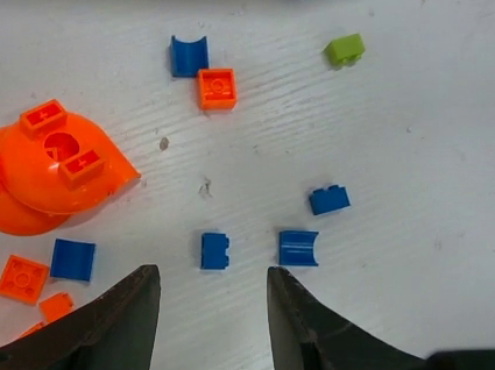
- What's the actual width across the small orange lego at <22, 278>, in millimetres? Return JSON.
- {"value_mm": 16}
- How broad is the lime green lego at <346, 50>, in millimetres? Return JSON.
- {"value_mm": 18}
- Determine the physical width of the blue brick at <72, 263>. Give it in millimetres. Return JSON.
- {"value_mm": 15}
